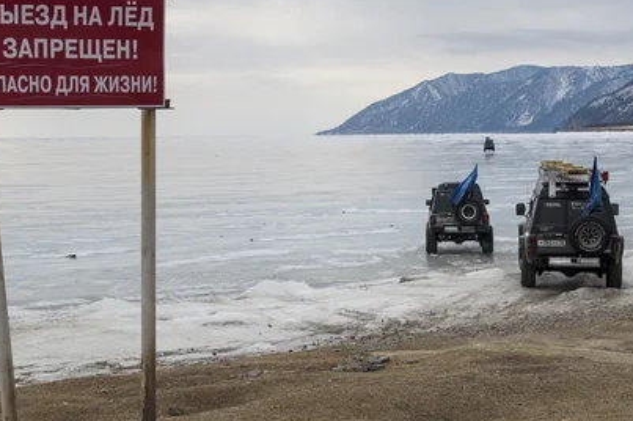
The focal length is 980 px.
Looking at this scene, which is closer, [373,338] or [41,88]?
[41,88]

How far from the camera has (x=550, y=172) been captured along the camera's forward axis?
20.0 metres

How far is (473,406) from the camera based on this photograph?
27.1ft

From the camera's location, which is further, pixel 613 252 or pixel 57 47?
pixel 613 252

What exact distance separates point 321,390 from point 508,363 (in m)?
2.20

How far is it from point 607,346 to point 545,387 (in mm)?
3373

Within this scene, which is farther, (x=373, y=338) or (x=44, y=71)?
(x=373, y=338)

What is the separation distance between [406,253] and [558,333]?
10454 mm

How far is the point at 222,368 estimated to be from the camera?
10.9 meters

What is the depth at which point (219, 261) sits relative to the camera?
2229 centimetres

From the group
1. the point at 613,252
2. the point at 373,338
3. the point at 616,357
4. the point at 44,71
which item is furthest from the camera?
the point at 613,252

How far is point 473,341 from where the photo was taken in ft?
41.7

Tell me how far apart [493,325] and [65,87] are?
9.90 m

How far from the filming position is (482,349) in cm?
1107

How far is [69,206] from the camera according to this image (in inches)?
1497

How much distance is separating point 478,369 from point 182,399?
9.26 feet

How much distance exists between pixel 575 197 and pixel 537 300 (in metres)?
2.47

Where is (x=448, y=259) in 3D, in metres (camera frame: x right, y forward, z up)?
(3.03, 22.57, -1.13)

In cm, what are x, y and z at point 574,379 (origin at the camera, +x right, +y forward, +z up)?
(231, 888, -151)

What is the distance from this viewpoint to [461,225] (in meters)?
23.2

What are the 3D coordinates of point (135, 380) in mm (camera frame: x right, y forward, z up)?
(-1863, 10108, -1755)

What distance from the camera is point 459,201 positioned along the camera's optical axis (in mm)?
23381

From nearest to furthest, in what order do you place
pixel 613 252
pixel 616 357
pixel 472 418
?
pixel 472 418 < pixel 616 357 < pixel 613 252
